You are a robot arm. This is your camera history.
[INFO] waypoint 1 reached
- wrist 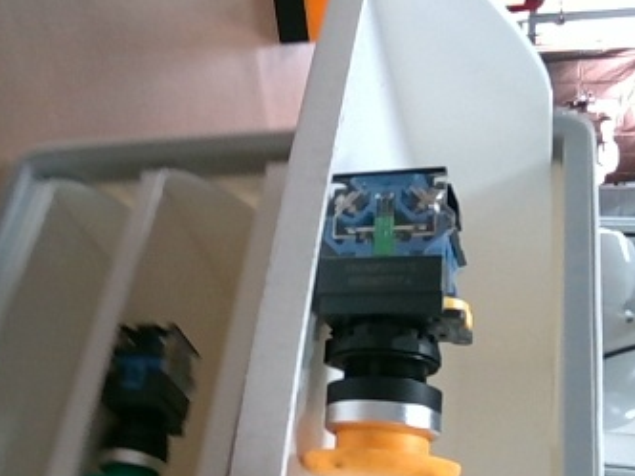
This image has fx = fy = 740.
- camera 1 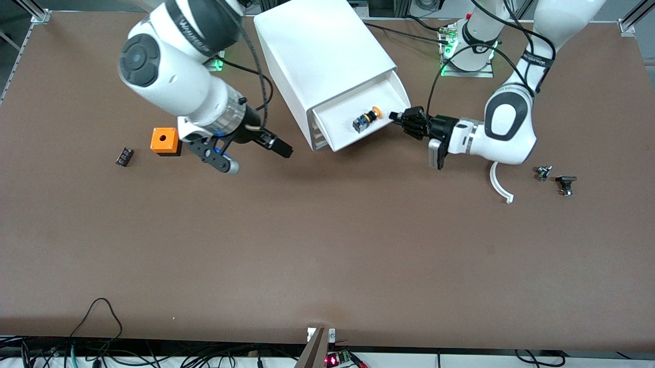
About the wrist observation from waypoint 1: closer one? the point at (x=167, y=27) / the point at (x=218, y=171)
the point at (x=218, y=171)
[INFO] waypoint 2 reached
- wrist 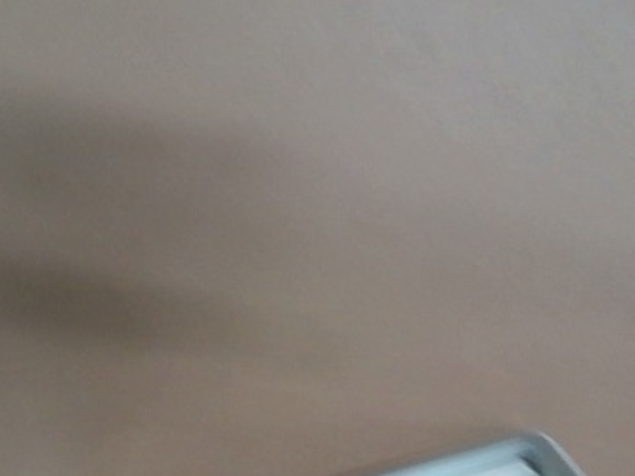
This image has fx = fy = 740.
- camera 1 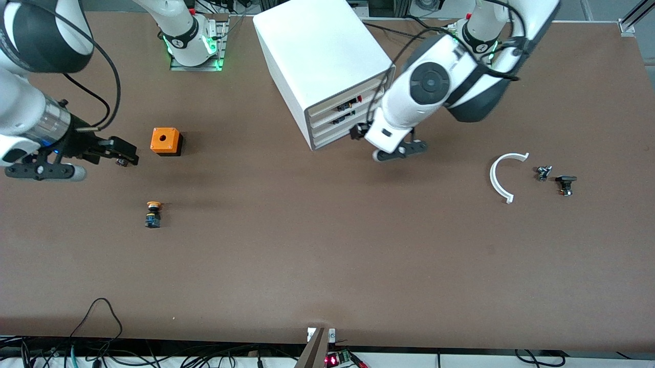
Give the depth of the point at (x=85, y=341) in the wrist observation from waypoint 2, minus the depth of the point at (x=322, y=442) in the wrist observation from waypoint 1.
160 mm
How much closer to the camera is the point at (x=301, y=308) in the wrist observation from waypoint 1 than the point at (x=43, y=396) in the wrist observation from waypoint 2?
223 mm
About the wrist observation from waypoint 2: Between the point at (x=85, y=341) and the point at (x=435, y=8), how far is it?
~243 mm
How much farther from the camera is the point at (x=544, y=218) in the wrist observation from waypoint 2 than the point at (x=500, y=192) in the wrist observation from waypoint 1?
66 mm
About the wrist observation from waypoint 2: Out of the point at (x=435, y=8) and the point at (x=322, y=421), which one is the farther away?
the point at (x=322, y=421)
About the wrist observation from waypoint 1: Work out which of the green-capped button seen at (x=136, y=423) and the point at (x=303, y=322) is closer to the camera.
the point at (x=303, y=322)
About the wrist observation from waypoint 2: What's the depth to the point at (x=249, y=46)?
~356 mm
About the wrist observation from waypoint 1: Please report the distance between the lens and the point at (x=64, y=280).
~375 mm
